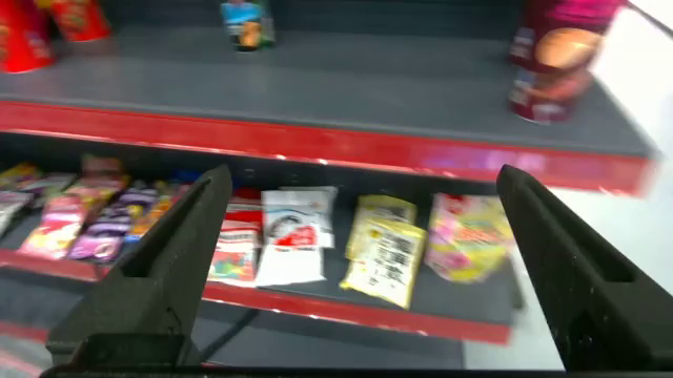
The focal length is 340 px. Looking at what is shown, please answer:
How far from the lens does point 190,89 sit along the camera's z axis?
44.9cm

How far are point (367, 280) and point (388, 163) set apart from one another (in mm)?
379

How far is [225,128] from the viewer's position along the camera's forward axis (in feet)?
1.311

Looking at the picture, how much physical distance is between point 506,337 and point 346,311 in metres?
0.307

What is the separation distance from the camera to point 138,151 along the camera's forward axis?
919mm

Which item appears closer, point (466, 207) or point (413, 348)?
point (466, 207)

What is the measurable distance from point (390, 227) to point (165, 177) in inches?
25.02

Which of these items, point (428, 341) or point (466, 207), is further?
point (428, 341)

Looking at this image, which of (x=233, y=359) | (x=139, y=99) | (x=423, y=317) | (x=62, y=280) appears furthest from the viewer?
(x=62, y=280)

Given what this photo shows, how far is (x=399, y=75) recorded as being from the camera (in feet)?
1.575

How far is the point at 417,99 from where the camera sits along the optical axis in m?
0.424

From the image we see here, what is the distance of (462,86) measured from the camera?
44.9cm

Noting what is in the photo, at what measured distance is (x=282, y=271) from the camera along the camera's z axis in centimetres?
71.3

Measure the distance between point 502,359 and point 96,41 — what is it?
1.288 metres

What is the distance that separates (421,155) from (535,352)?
40.36 inches

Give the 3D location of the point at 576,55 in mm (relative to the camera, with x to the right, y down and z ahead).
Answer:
(227, -130, 329)

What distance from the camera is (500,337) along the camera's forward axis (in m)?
0.667

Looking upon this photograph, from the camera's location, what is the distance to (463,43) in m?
0.566

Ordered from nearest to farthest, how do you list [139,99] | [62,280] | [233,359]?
1. [139,99]
2. [233,359]
3. [62,280]

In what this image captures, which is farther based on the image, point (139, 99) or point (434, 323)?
point (434, 323)

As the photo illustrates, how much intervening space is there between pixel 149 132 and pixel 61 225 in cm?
59.5

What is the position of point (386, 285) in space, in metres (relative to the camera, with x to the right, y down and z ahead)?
(0.097, 0.187, 0.694)

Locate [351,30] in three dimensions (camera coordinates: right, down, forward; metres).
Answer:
(0.024, -0.280, 0.603)
